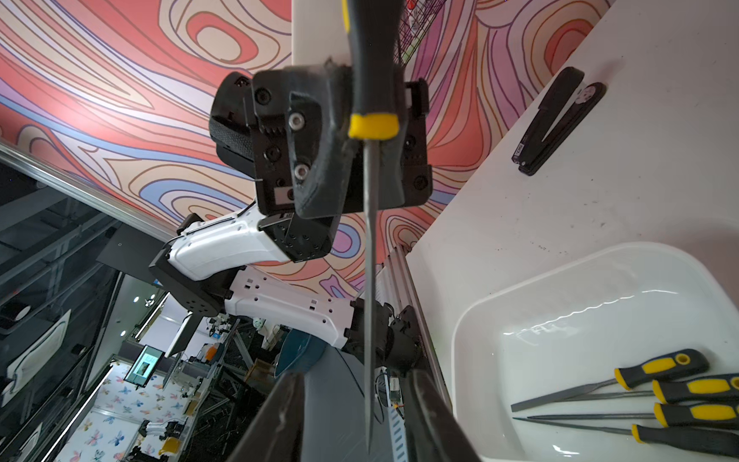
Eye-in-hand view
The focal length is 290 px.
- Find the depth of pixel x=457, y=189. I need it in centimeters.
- 73.5 cm.
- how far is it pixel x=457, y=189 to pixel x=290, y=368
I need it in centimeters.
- 67.8 cm.
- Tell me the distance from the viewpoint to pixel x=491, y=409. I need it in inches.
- 13.9 in.
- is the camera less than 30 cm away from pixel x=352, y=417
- No.
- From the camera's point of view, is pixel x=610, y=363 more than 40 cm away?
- No.
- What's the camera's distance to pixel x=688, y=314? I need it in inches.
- 10.5 in.
